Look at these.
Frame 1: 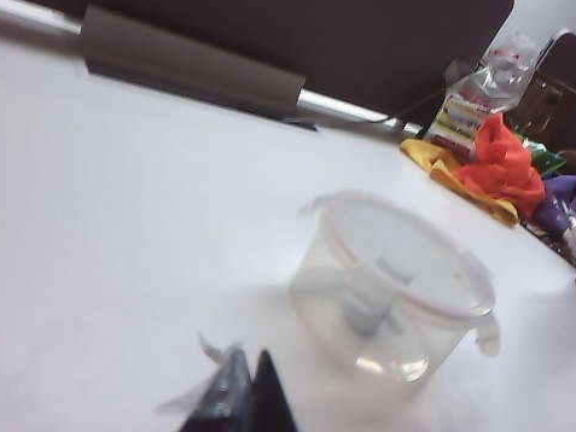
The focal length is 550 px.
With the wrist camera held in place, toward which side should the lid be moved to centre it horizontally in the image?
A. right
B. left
B
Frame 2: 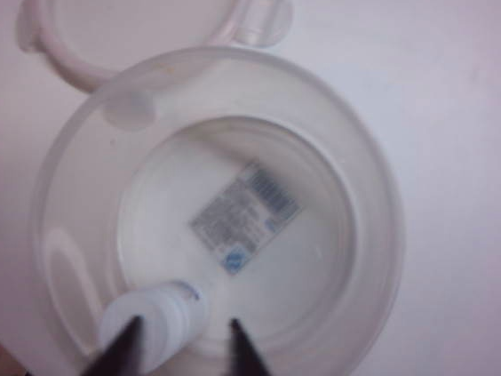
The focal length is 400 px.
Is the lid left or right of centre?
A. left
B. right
A
